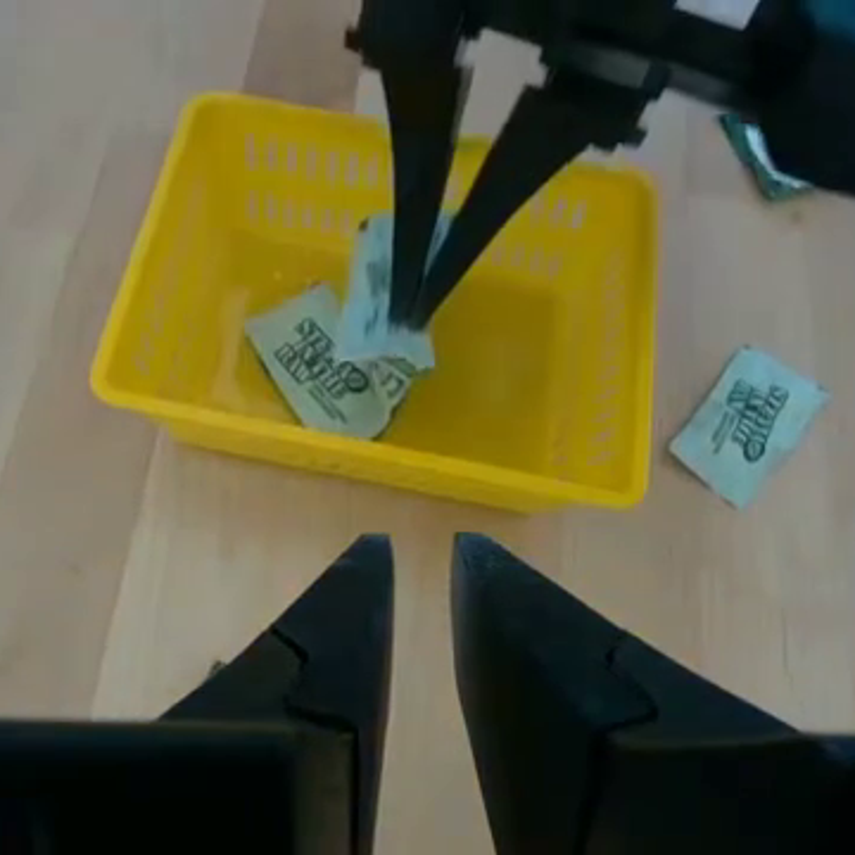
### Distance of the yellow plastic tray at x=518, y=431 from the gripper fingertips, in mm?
About 168 mm.

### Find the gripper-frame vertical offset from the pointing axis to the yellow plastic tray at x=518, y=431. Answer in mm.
Down by 34 mm.

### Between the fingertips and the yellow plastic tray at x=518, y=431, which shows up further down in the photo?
The fingertips.

